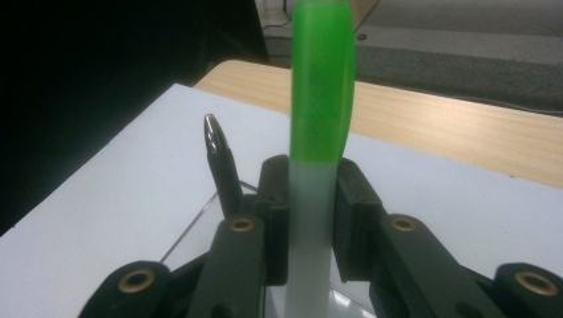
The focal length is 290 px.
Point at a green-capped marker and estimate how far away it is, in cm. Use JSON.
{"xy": [323, 31], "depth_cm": 6.9}
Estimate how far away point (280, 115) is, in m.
0.32
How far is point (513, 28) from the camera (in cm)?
137.1
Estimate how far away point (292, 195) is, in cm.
8.3
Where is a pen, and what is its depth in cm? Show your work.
Pixel: (219, 154)
Endpoints: (210, 167), (234, 160)
Size in pixels = √((234 - 210)² + (167 - 160)²) = 25 px
Actual size ≈ 1.1 cm
Distance = focal length · actual size / size in pixels = 290 · 1.1 / 25 = 12.8 cm
